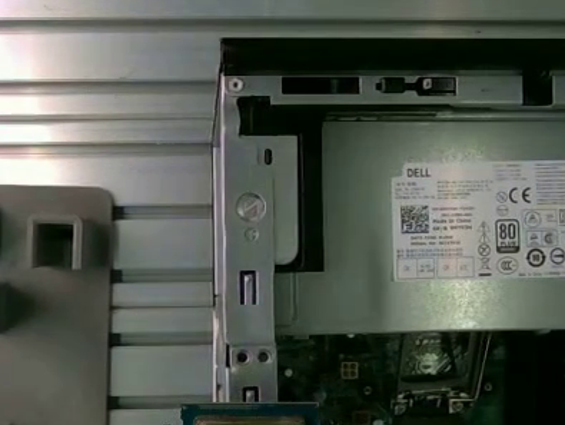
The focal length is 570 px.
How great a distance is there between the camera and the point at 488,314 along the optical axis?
212mm

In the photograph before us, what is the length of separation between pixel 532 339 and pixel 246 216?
248 millimetres

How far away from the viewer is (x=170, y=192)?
353 millimetres

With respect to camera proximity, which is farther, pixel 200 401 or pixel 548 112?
pixel 200 401

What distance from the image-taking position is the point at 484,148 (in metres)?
0.214

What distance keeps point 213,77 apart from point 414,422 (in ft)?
0.810

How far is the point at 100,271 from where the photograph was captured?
33.9cm

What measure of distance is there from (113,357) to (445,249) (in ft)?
0.734

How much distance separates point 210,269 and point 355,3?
19.5 cm

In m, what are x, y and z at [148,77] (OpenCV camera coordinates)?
(-0.086, -0.085, 0.355)

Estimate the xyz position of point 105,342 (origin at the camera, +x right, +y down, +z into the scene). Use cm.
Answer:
(-11.0, 8.1, 33.8)

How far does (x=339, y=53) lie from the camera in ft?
0.641

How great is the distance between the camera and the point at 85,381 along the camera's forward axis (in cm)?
33.5

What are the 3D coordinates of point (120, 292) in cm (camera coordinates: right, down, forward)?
(-10.2, 5.0, 34.6)

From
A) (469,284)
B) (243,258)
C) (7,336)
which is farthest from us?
(7,336)

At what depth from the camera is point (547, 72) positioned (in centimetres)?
20.9

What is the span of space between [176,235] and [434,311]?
0.188 m

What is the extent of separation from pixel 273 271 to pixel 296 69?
0.069 m

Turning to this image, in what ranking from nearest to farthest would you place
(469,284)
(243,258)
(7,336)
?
1. (243,258)
2. (469,284)
3. (7,336)

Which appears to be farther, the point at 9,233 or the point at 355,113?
the point at 9,233

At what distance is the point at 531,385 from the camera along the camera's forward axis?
361mm

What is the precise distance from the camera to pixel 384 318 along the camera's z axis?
20.7 cm

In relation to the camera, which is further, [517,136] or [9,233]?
[9,233]
